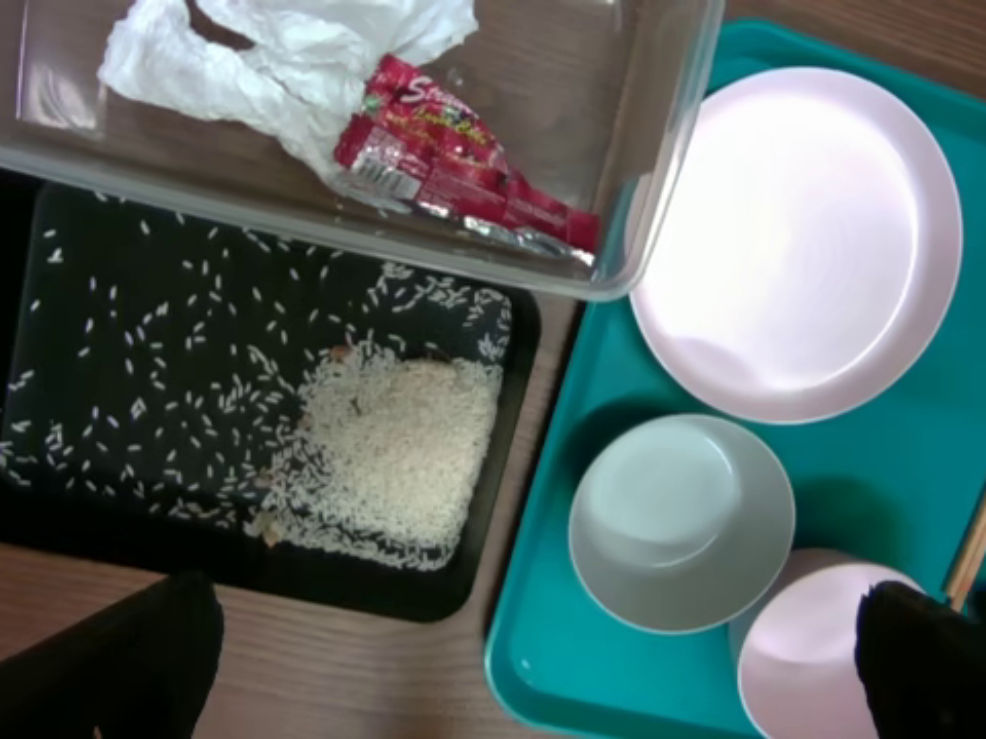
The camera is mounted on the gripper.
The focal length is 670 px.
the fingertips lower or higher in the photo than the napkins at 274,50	Lower
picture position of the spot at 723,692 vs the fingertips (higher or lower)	Lower
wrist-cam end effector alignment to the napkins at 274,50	11.9 cm to the left, 7.1 cm up
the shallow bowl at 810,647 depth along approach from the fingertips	21.4 cm
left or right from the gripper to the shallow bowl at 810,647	Right
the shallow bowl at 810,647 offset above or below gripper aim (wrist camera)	25.1 cm down
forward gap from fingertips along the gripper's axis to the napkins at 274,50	25.6 cm
